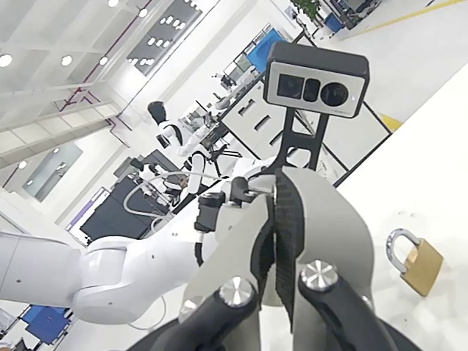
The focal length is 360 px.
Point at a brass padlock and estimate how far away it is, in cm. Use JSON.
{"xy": [417, 263], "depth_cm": 32.3}
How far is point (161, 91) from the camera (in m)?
5.755
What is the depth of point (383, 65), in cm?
339.8
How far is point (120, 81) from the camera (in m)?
5.817
